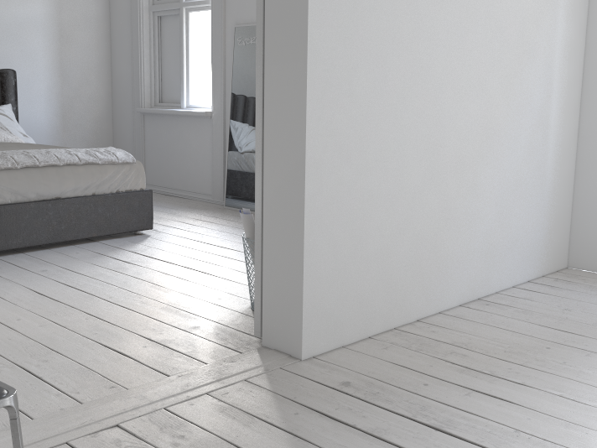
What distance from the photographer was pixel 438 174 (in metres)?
3.36

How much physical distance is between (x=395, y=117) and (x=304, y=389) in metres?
1.19

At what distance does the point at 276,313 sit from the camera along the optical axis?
293 centimetres

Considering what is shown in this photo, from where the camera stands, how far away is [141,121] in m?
7.38

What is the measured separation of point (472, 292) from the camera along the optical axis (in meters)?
3.72

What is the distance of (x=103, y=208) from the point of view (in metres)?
4.95

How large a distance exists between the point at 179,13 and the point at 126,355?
4777 mm

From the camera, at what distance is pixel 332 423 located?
2.34m

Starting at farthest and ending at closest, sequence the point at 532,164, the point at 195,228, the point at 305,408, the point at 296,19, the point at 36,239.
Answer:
the point at 195,228 > the point at 36,239 > the point at 532,164 > the point at 296,19 > the point at 305,408

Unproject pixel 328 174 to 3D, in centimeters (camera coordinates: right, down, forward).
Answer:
(11, -19, 283)

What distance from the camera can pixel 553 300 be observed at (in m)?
3.75

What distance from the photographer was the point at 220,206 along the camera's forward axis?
6.52 metres

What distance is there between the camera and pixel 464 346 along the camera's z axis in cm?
305

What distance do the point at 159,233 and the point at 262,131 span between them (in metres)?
2.57

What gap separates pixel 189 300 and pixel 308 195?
3.77 ft

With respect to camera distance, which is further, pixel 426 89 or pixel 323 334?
pixel 426 89

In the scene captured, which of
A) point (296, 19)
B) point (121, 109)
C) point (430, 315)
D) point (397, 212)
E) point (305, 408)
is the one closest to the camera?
point (305, 408)

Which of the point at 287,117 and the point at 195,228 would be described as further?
the point at 195,228

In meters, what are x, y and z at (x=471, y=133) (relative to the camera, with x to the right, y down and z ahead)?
(0.82, -0.42, 3.51)

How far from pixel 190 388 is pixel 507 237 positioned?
205 centimetres

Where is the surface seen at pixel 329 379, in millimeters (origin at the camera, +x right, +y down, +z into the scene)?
(113, 559, 2680)

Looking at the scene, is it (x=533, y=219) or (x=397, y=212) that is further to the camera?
(x=533, y=219)

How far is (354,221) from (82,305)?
1.42 m
